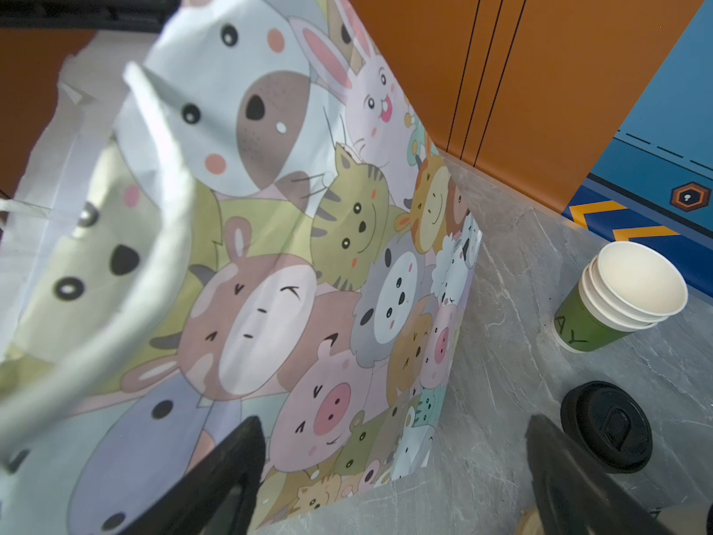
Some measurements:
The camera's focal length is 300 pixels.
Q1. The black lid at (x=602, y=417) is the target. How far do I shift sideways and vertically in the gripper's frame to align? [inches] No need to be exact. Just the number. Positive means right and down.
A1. (9, 8)

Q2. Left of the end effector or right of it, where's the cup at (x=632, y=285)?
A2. right

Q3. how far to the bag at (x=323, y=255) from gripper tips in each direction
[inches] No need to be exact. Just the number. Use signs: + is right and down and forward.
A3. (-1, -1, 2)

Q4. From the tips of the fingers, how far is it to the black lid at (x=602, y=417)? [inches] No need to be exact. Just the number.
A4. 14

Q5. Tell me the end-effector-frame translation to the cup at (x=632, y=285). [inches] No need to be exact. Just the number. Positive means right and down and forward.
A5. (11, 4, 9)

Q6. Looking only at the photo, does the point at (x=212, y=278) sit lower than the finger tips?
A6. no

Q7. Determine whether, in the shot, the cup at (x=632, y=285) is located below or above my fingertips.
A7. above

